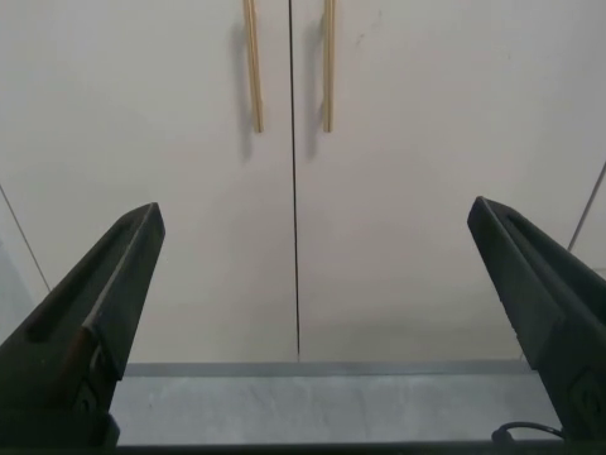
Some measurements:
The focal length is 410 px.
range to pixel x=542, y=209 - 54.0 centimetres.
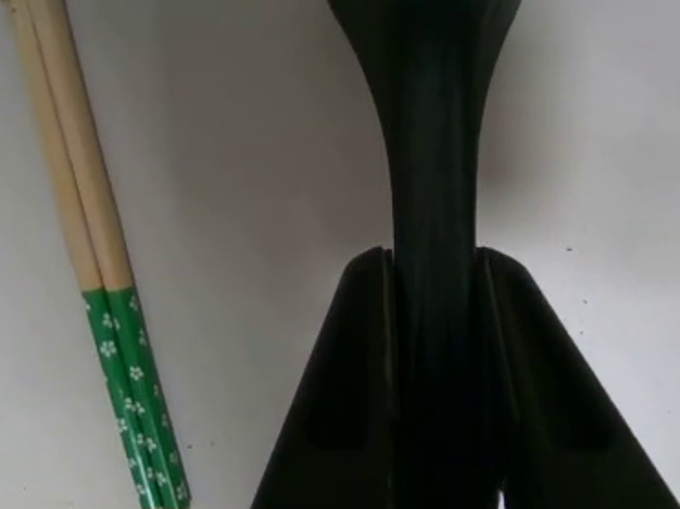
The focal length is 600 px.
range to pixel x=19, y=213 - 17.6 centimetres.
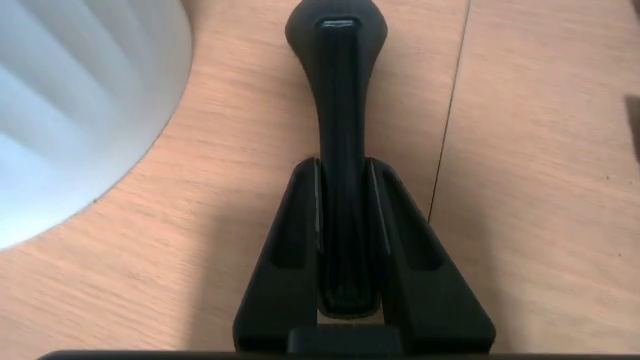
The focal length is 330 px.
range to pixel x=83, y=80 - 13.3 centimetres.
